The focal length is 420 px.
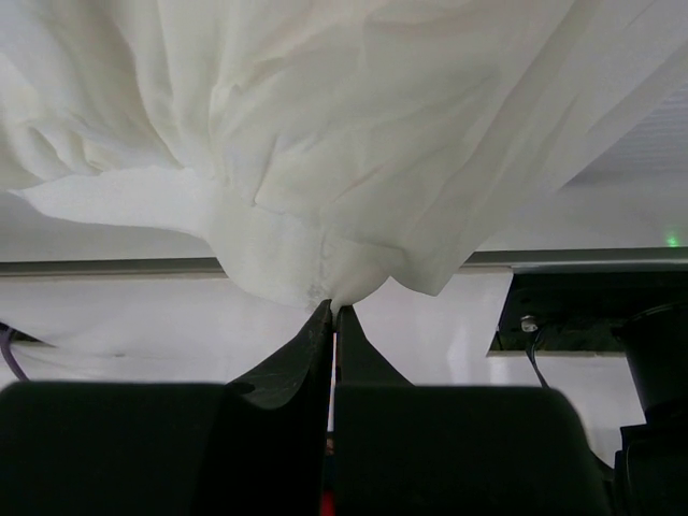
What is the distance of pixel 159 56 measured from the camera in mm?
145

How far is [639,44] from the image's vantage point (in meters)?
0.135

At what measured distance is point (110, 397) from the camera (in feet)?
0.110

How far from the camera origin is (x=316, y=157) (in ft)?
0.519

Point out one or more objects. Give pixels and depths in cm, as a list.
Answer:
- clothing [323,129]: 15.2 cm

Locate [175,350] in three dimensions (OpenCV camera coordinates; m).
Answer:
(-0.164, 0.089, 0.387)

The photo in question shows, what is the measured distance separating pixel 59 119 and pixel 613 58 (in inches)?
7.88

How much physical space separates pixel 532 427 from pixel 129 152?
184mm

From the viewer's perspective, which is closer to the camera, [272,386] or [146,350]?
[272,386]

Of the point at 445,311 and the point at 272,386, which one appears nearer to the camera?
the point at 272,386

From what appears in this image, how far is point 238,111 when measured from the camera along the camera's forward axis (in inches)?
5.99

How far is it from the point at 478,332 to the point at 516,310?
0.148ft

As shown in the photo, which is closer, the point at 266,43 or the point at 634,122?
the point at 266,43

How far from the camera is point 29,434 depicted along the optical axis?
0.104 ft

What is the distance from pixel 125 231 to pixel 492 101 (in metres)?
0.212

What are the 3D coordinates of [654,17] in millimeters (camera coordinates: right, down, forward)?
(93, -74, 130)

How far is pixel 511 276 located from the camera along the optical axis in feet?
0.806

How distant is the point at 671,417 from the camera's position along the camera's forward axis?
0.223m
